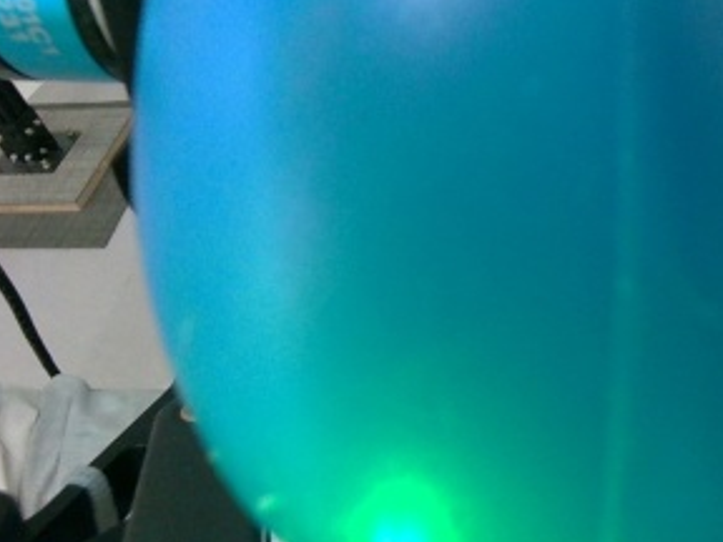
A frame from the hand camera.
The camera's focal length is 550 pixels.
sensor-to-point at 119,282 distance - 1.2 meters
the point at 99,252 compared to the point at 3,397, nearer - the point at 3,397
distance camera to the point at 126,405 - 0.4 meters
